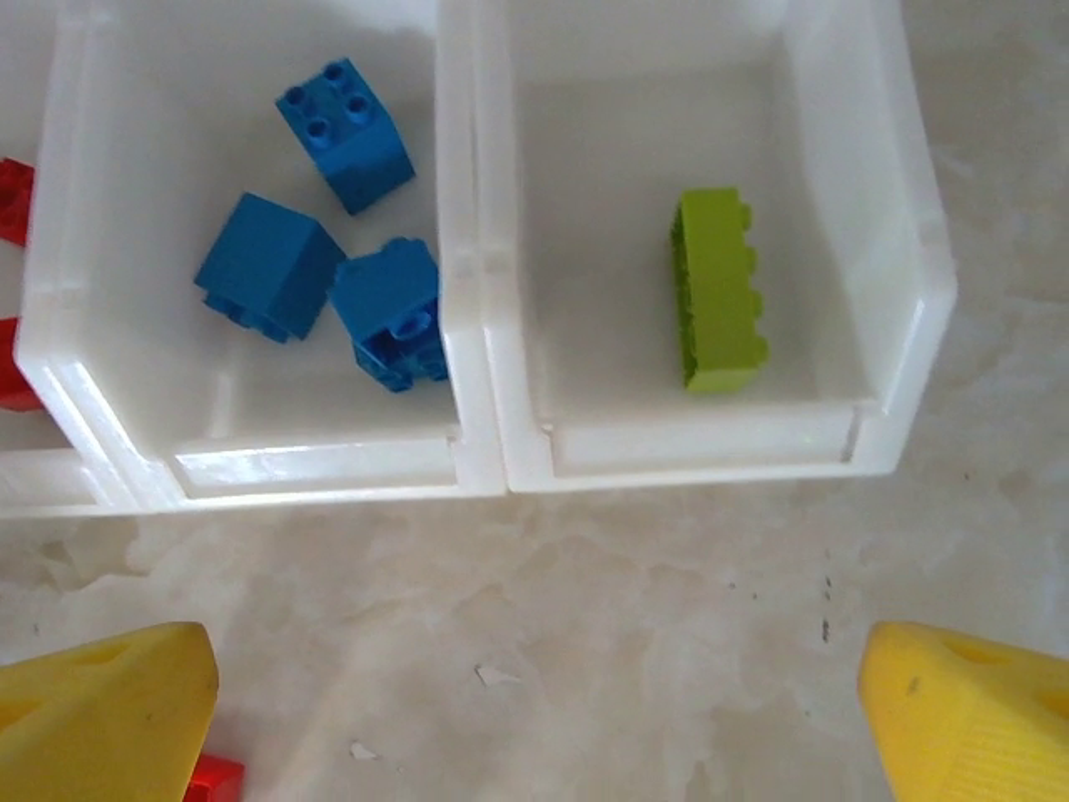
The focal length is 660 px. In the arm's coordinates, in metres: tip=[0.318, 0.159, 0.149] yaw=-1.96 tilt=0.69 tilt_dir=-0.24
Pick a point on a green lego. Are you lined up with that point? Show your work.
Green lego: pixel (714, 263)
Where the gripper would land if it went straight down: (584, 601)
Offset right in the image: about 0.047 m
Offset up in the image: about 0.110 m
Image right, in the arm's axes = (cos(yaw), sin(yaw)) = (cos(-1.96), sin(-1.96)) = (-0.379, -0.925)
Image up, in the arm's axes = (-sin(yaw), cos(yaw)) = (0.925, -0.379)
Move = offset right * image right + offset up * image up = 0.047 * (-0.379, -0.925) + 0.110 * (0.925, -0.379) = (0.084, -0.085) m
Goal = tip + move = (0.318, 0.159) + (0.084, -0.085) = (0.402, 0.074) m
Distance to move = sqrt(0.084^2 + (-0.085)^2) = 0.120 m
Lined up (within 0.02 m)? 0.120 >= 0.02, so no
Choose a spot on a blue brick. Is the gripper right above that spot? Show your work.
Blue brick: pixel (336, 116)
Where the gripper would land if it went straight down: (584, 601)
Offset right in the image: about -0.082 m
Offset up in the image: about 0.168 m
Image right, in the arm's axes = (cos(yaw), sin(yaw)) = (cos(-1.96), sin(-1.96)) = (-0.379, -0.925)
Image up, in the arm's axes = (-sin(yaw), cos(yaw)) = (0.925, -0.379)
Move = offset right * image right + offset up * image up = -0.082 * (-0.379, -0.925) + 0.168 * (0.925, -0.379) = (0.186, 0.012) m
Goal = tip + move = (0.318, 0.159) + (0.186, 0.012) = (0.504, 0.171) m
Distance to move = sqrt(0.186^2 + 0.012^2) = 0.186 m
Lined up (within 0.02 m)? 0.186 >= 0.02, so no
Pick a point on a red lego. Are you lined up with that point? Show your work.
Red lego: pixel (17, 176)
Where the gripper would land if it went straight down: (584, 601)
Offset right in the image: about -0.224 m
Offset up in the image: about 0.167 m
Image right, in the arm's axes = (cos(yaw), sin(yaw)) = (cos(-1.96), sin(-1.96)) = (-0.379, -0.925)
Image up, in the arm's axes = (-sin(yaw), cos(yaw)) = (0.925, -0.379)
Move = offset right * image right + offset up * image up = -0.224 * (-0.379, -0.925) + 0.167 * (0.925, -0.379) = (0.239, 0.144) m
Goal = tip + move = (0.318, 0.159) + (0.239, 0.144) = (0.557, 0.303) m
Distance to move = sqrt(0.239^2 + 0.144^2) = 0.279 m
Lined up (within 0.02 m)? 0.279 >= 0.02, so no
